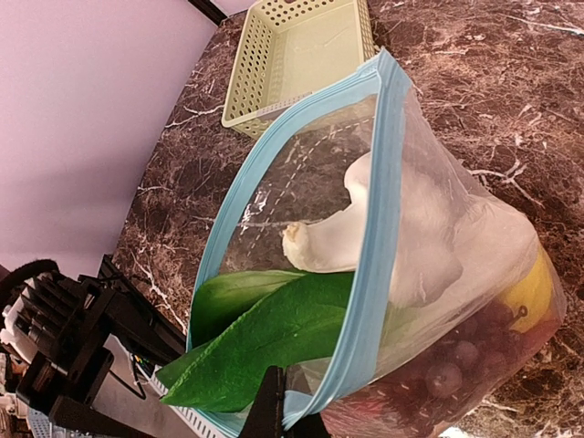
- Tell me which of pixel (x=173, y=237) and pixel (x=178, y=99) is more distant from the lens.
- Between pixel (x=173, y=237) and pixel (x=178, y=99), the more distant from the lens is pixel (x=178, y=99).
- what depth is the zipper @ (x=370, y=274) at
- The zipper @ (x=370, y=274) is at a depth of 6.8 centimeters.
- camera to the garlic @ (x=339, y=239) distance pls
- The depth of the garlic @ (x=339, y=239) is 12.0 centimeters.
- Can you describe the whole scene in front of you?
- A large transparent zip bag stands open on a dark brown marbled surface, with a green leafy item, a white item, round purplish items and something yellow inside. A pale yellow-green perforated basket sits behind it, next to a plain pale area on the left. Black mechanical parts are visible at the lower left, and dark gripper tips poke in at the bottom edge.
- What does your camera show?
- An open clear zip bag holding what look like fruits and vegetables sits on a dark marbled surface, with a pale basket behind it and robot parts at the left and bottom edges.
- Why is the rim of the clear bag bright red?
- The rim of the bag is actually light blue, not red.
